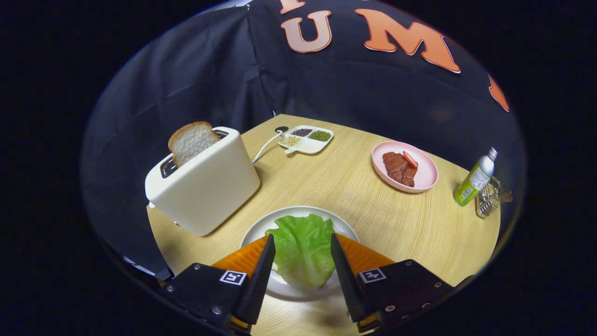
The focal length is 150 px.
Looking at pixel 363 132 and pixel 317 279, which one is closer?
pixel 317 279

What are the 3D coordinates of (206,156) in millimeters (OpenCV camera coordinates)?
(-150, -32, 202)

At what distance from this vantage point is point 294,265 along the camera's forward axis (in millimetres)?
194

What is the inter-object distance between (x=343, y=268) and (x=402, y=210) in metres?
0.264

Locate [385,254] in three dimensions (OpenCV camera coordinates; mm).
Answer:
(145, 165, 209)

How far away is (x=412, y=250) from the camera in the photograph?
198 mm

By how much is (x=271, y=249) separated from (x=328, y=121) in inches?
31.37

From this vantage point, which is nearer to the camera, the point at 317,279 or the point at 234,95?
the point at 317,279

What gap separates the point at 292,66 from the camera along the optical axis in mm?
653

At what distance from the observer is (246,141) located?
55.2 centimetres

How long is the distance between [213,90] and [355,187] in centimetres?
95.4

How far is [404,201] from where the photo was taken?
0.285m

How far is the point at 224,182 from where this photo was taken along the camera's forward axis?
25.1cm

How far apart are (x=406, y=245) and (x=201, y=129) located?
447 millimetres

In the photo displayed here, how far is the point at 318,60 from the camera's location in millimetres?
524

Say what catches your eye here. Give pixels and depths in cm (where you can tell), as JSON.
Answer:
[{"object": "green lettuce leaf", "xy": [301, 252], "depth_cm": 21.2}, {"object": "white plate", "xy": [342, 226], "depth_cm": 24.1}, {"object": "white toaster", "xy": [205, 186], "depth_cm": 21.7}, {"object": "pink plate", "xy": [424, 180], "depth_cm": 30.6}, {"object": "wire basket", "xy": [489, 201]}, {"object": "green bottle", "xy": [474, 180]}]

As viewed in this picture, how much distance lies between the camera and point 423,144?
1.566 ft

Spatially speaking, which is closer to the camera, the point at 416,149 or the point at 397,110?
the point at 416,149
